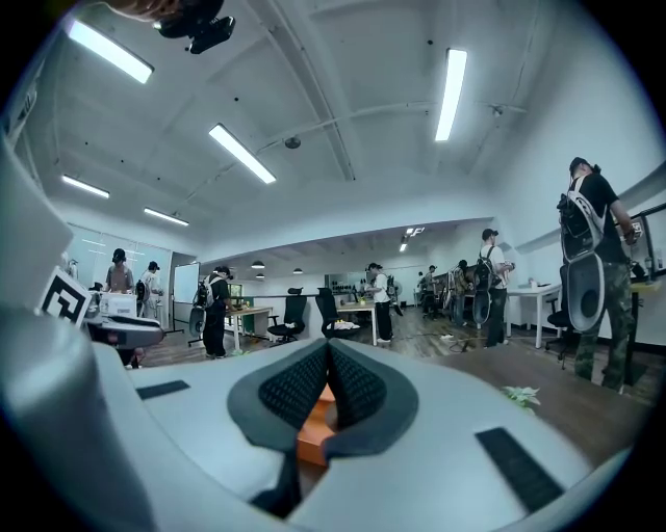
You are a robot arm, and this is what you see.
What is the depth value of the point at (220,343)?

It's roughly 2.03 m from the lens.

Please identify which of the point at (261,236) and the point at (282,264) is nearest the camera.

The point at (261,236) is the nearer one.

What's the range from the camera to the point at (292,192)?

Its depth is about 3.61 m.

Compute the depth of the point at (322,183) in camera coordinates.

I'd estimate 3.37 m.

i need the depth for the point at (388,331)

About 2.78 m.

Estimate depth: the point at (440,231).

I'd say 4.46 m.

